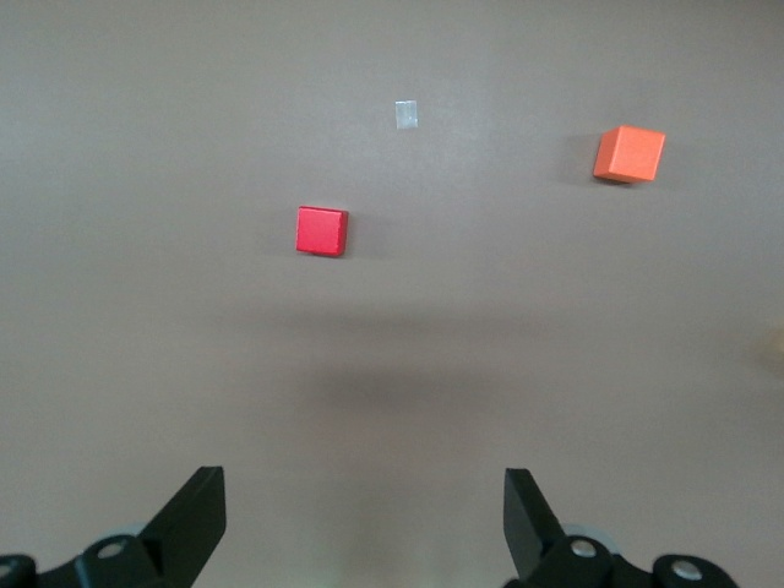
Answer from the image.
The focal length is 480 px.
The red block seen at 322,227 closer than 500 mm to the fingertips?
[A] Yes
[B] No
A
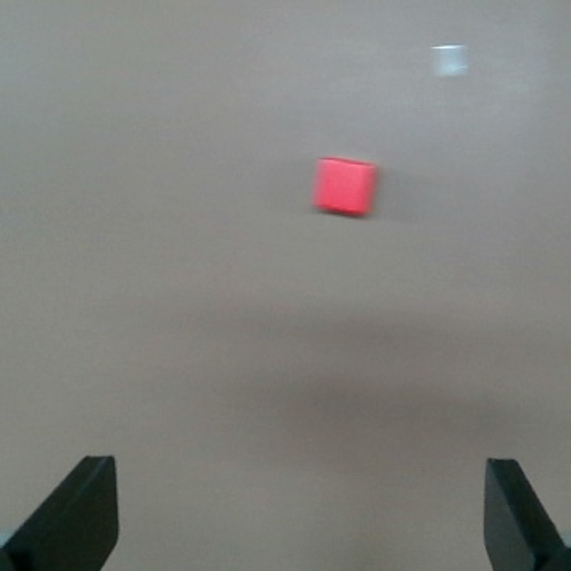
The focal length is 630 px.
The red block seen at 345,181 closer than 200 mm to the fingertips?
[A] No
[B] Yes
A
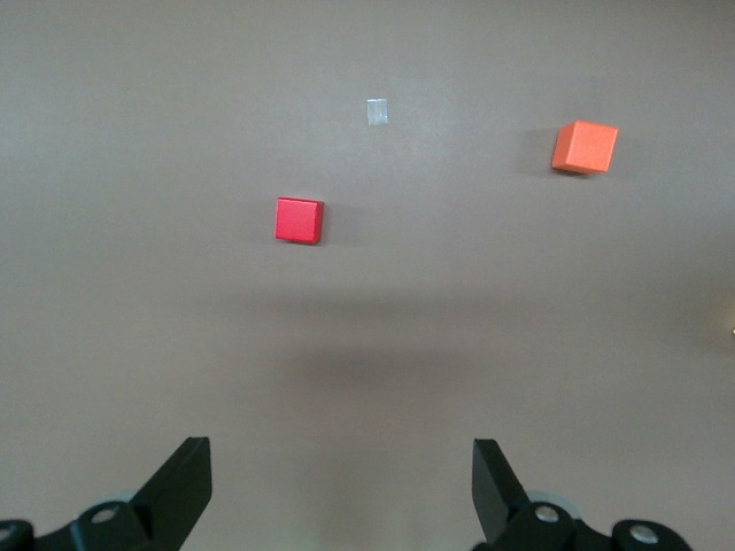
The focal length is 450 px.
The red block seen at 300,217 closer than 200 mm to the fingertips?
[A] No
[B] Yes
A
